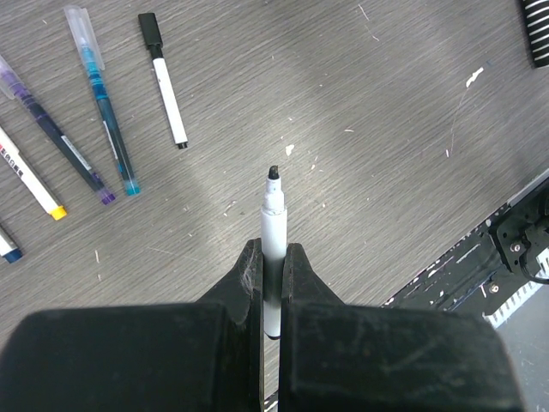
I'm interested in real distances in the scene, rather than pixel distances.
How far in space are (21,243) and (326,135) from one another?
26.6cm

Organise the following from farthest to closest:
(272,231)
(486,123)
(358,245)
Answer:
(486,123)
(358,245)
(272,231)

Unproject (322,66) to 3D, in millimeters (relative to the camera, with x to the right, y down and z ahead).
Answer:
(44, -131, 311)

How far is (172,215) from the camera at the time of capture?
28.0cm

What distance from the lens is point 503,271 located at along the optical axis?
40.1 cm

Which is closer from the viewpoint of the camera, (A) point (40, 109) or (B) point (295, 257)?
(B) point (295, 257)

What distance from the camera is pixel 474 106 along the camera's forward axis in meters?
0.373

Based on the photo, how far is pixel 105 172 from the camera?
26.2 centimetres

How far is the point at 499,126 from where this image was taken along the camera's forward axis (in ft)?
1.267

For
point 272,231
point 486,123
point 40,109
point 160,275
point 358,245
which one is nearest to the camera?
point 272,231

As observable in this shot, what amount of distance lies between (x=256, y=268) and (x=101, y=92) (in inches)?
8.47

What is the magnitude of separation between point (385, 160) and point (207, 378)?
33.6 cm

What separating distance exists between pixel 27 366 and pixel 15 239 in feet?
0.891

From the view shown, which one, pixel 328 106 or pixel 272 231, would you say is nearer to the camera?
pixel 272 231

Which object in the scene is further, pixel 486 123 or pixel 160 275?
pixel 486 123

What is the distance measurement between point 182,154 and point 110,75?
3.12 inches

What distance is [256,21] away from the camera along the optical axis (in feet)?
0.949

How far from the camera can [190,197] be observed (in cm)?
28.4

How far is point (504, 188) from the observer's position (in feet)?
1.303

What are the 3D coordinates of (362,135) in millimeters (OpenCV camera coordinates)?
(86, -71, 331)

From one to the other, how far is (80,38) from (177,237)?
0.165m

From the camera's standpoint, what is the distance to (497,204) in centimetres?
39.6

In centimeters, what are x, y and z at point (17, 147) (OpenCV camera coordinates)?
(-18.7, -4.4, 24.2)
